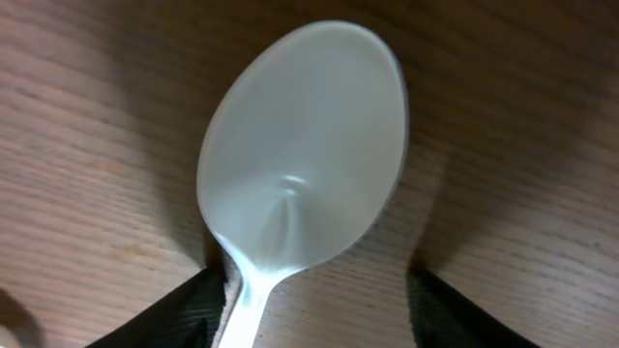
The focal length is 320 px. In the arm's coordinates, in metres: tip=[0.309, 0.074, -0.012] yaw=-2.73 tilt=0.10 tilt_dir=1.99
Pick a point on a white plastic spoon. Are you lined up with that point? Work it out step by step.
White plastic spoon: pixel (305, 164)
Where the gripper would land: (308, 281)
Offset right in the picture ≈ 0.000 m
Offset up in the picture ≈ 0.044 m
Picture right, in the arm's axes = (cos(yaw), sin(yaw)) = (cos(-2.73), sin(-2.73)) = (-0.916, -0.400)
Picture up, in the arm's axes = (-sin(yaw), cos(yaw)) = (0.400, -0.916)
Move = offset right · picture right + offset up · picture up = 0.000 · (-0.916, -0.400) + 0.044 · (0.400, -0.916) = (0.018, -0.040) m
Target = tip + move = (0.309, 0.074) + (0.018, -0.040) = (0.327, 0.034) m
Distance to move = √(0.018² + (-0.040)²) = 0.044 m
Lined up (within 0.02 m)? 0.044 ≥ 0.02, so no
